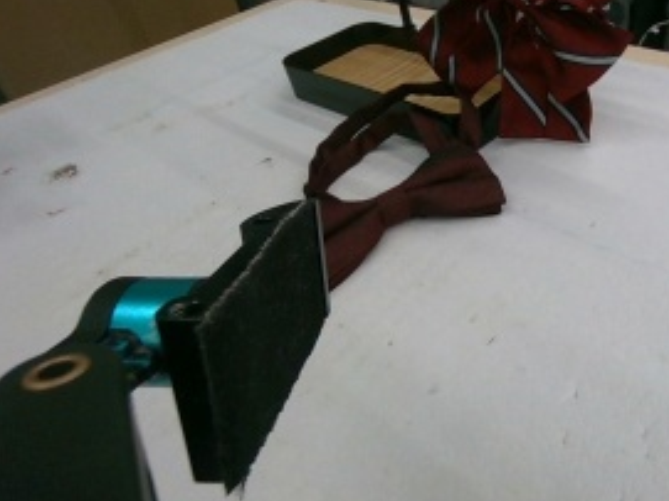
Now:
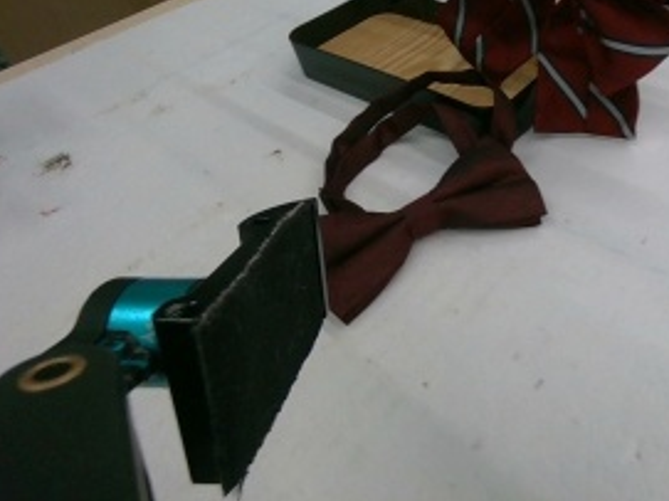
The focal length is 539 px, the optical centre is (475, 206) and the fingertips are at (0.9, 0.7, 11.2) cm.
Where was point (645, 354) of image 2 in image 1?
[589, 315]
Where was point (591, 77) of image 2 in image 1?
[548, 88]
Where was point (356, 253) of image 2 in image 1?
[333, 234]
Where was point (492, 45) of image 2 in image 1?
[462, 63]
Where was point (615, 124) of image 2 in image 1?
[571, 129]
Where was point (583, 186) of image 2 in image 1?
[541, 181]
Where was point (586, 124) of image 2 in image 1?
[545, 130]
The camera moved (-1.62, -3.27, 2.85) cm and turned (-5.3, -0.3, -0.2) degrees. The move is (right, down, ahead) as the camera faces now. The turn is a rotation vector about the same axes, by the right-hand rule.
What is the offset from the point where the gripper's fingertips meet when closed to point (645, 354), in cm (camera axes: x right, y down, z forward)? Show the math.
Same point in image 1: (589, 315)
Lens distortion: small
With the camera's turn undone = (589, 315) rotated by (5.3, 0.3, 0.2) degrees = (590, 264)
Shift in y = 264 - 354 = -90 px
Pixels from centre = 264 - 206 = 58 px
Depth = (focal length * move down - pixels from centre * move ahead) / shift = (539 * (-3.27) - 58 * 2.85) / (-90) = (-1762.53 - 165.3) / (-90) = -1927.83 / (-90) = 21.4 cm
Right of the camera = (x - centre x) * depth / focal length = (645 - 475) * 21.4 / 539 = 6.7 cm
Down from the camera = (y - centre y) * depth / focal length = (354 - 206) * 21.4 / 539 = 5.9 cm
From the fingertips = (right, down, depth) - fingertips = (6.7, 5.9, 21.4) - (0.9, 0.7, 11.2) = (5.8, 5.2, 10.2) cm
Would the fingertips close on that exact spot? no
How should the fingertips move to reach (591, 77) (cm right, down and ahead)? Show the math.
Same point in image 1: (548, 88)
Lens distortion: small
With the camera's turn undone = (548, 88) rotated by (5.3, 0.3, 0.2) degrees = (553, 35)
Shift in y = 35 - 77 = -42 px
Pixels from centre = 35 - 206 = -171 px
Depth = (focal length * move down - pixels from centre * move ahead) / shift = (539 * (-3.27) - (-171) * 2.85) / (-42) = (-1762.53 - (-487.35)) / (-42) = -1275.18 / (-42) = 30.4 cm
Right of the camera = (x - centre x) * depth / focal length = (591 - 475) * 30.4 / 539 = 6.5 cm
Down from the camera = (y - centre y) * depth / focal length = (77 - 206) * 30.4 / 539 = -7.3 cm
From the fingertips = (right, down, depth) - fingertips = (6.5, -7.3, 30.4) - (0.9, 0.7, 11.2) = (5.6, -8.0, 19.2) cm
Would the fingertips close on that exact spot? no
